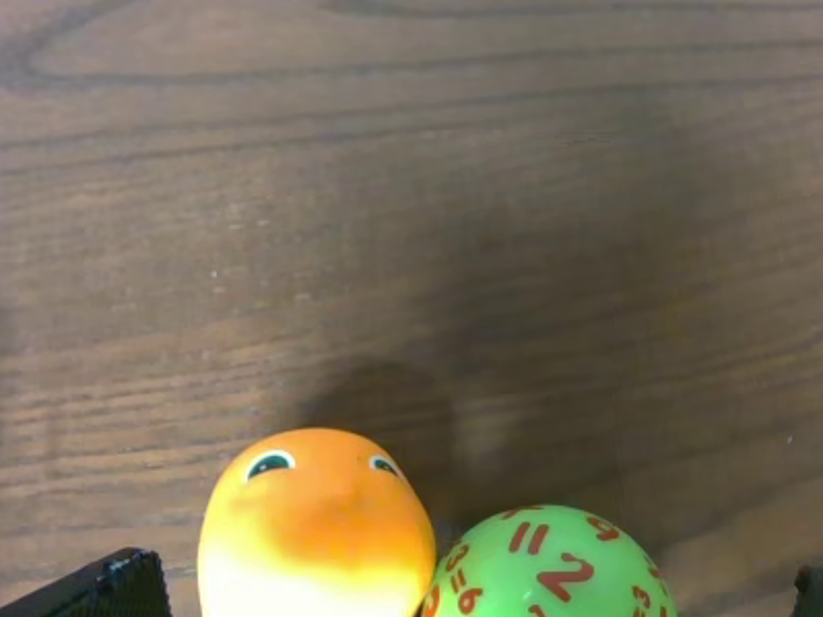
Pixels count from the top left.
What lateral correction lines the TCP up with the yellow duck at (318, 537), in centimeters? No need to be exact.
4 centimeters left.
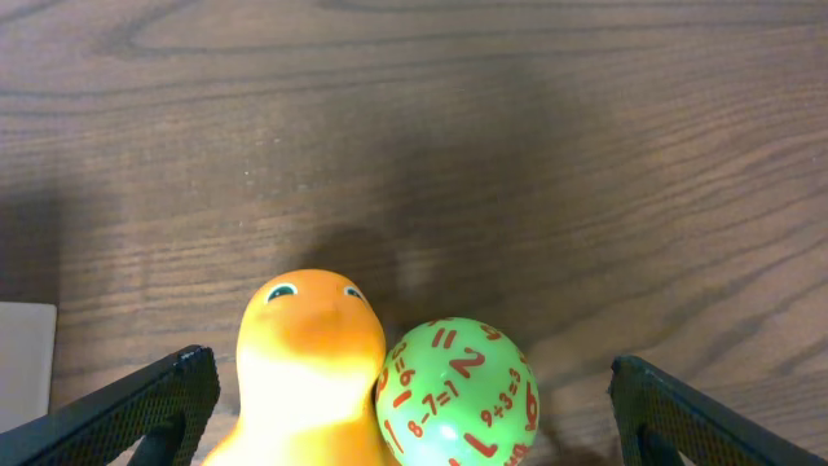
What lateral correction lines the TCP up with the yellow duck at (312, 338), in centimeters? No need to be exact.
4 centimeters left.
